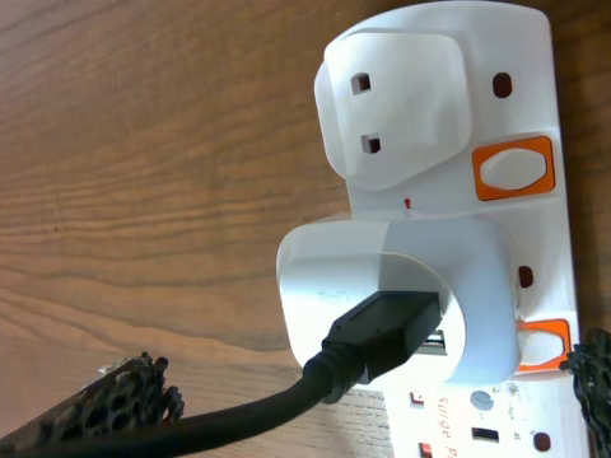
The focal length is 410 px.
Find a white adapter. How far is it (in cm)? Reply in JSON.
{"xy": [434, 83], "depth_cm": 11.4}
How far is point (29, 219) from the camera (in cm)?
28.3
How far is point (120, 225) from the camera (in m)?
0.24
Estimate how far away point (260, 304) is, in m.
0.20
